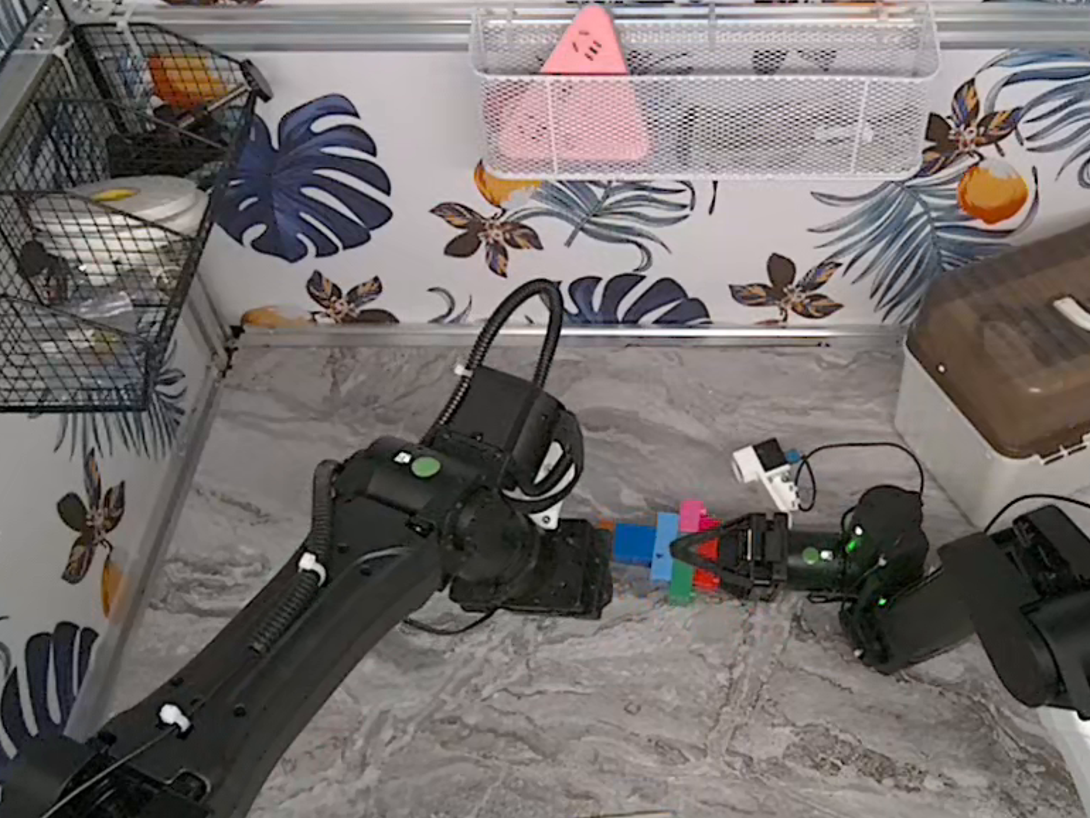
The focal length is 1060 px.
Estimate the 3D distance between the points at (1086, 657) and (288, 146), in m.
0.888
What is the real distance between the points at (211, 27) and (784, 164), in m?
0.530
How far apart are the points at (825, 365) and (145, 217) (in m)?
0.715
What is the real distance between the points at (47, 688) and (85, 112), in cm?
52.1
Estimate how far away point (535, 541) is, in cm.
71.6
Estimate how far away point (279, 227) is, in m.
1.170
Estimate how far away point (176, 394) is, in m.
1.192
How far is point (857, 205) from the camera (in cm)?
114.1
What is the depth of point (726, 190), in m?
1.127
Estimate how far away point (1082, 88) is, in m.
1.020
